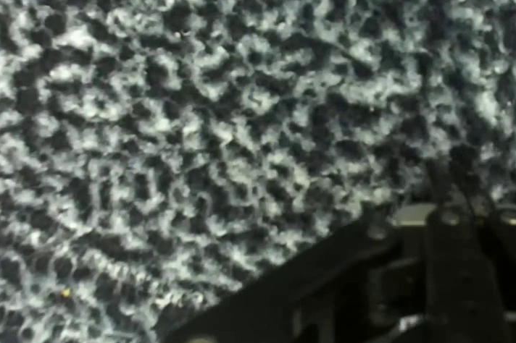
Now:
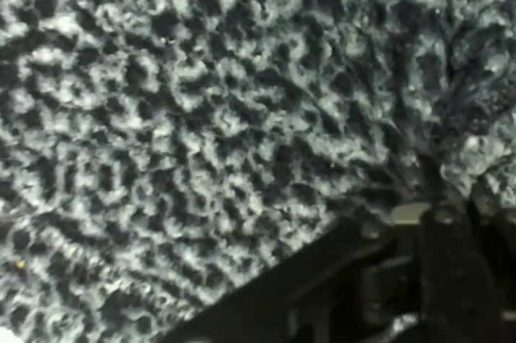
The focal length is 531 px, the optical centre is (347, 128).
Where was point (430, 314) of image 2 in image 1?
on the gripper
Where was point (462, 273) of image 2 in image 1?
on the gripper
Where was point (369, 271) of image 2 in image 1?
on the gripper
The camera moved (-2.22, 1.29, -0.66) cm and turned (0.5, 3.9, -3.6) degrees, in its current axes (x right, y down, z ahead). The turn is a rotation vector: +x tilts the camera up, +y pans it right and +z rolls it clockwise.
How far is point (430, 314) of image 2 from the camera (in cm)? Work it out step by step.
In image 1: it moves with the camera, so can't triangulate
Depth by eye ≈ 8.8 cm
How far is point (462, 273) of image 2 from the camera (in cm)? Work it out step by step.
In image 1: it moves with the camera, so can't triangulate
Depth by eye ≈ 9.8 cm
